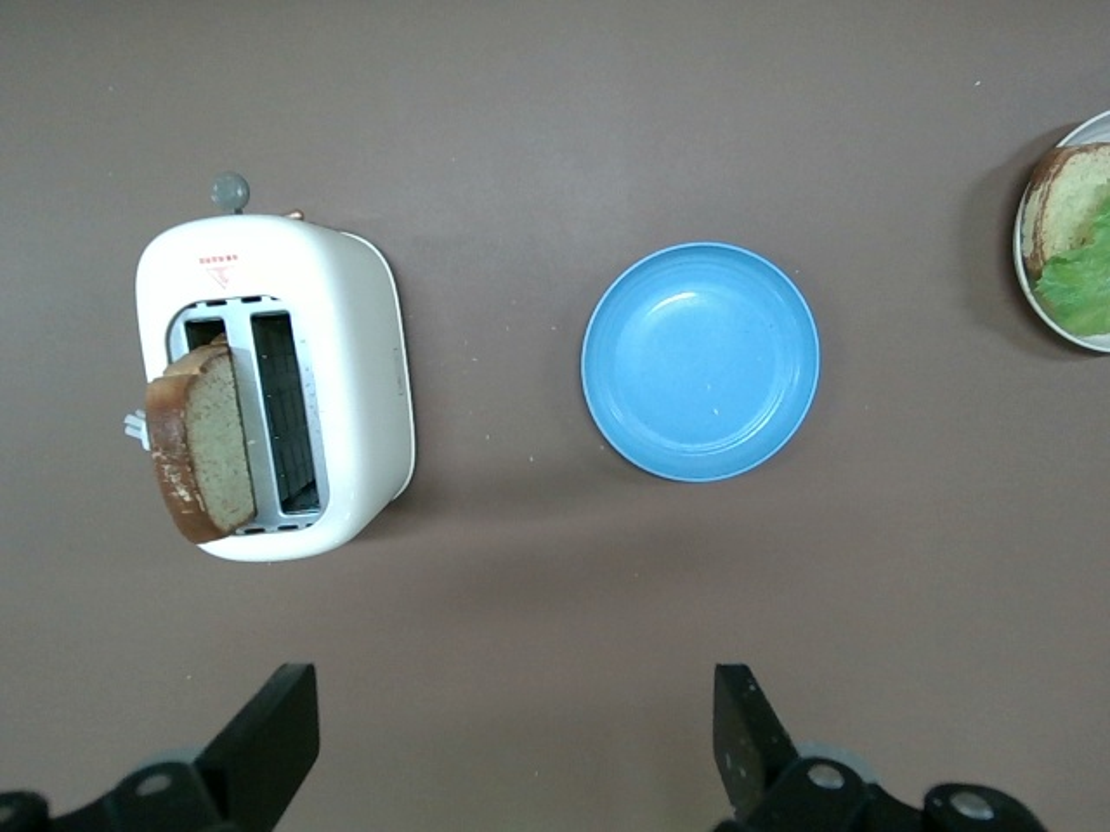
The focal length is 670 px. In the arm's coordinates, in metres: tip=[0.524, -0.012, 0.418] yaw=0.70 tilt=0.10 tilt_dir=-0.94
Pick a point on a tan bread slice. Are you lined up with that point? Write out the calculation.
Tan bread slice: pixel (195, 420)
Going straight down, the gripper lands at: (551, 402)
Offset right in the picture ≈ -0.189 m
Offset up in the picture ≈ 0.030 m (measured in the arm's xy plane; from this camera angle, the point appears below the landing spot)
Picture right, in the arm's axes = (cos(yaw), sin(yaw)) = (cos(0.70), sin(0.70)) = (0.765, 0.644)
Picture up, in the arm's axes = (-sin(yaw), cos(yaw)) = (-0.644, 0.765)
Move = offset right × picture right + offset up × picture up = -0.189 × (0.765, 0.644) + 0.030 × (-0.644, 0.765) = (-0.164, -0.099) m
Goal = tip + move = (0.524, -0.012) + (-0.164, -0.099) = (0.360, -0.111) m
Distance to move = √((-0.164)² + (-0.099)²) = 0.192 m
Lined up (within 0.02 m)? 0.192 ≥ 0.02, so no
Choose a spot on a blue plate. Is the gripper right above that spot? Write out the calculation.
Blue plate: pixel (699, 351)
Going straight down, the gripper lands at: (551, 402)
Offset right in the picture ≈ 0.128 m
Offset up in the picture ≈ 0.042 m
Picture right, in the arm's axes = (cos(yaw), sin(yaw)) = (cos(0.70), sin(0.70)) = (0.765, 0.644)
Picture up, in the arm's axes = (-sin(yaw), cos(yaw)) = (-0.644, 0.765)
Move = offset right × picture right + offset up × picture up = 0.128 × (0.765, 0.644) + 0.042 × (-0.644, 0.765) = (0.071, 0.115) m
Goal = tip + move = (0.524, -0.012) + (0.071, 0.115) = (0.595, 0.103) m
Distance to move = √(0.071² + 0.115²) = 0.135 m
Lined up (within 0.02 m)? 0.135 ≥ 0.02, so no
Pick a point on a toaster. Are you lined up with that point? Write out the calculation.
Toaster: pixel (299, 293)
Going straight down, the gripper lands at: (551, 402)
Offset right in the picture ≈ -0.150 m
Offset up in the picture ≈ 0.097 m
Picture right, in the arm's axes = (cos(yaw), sin(yaw)) = (cos(0.70), sin(0.70)) = (0.765, 0.644)
Picture up, in the arm's axes = (-sin(yaw), cos(yaw)) = (-0.644, 0.765)
Move = offset right × picture right + offset up × picture up = -0.150 × (0.765, 0.644) + 0.097 × (-0.644, 0.765) = (-0.177, -0.022) m
Goal = tip + move = (0.524, -0.012) + (-0.177, -0.022) = (0.347, -0.034) m
Distance to move = √((-0.177)² + (-0.022)²) = 0.178 m
Lined up (within 0.02 m)? 0.178 ≥ 0.02, so no
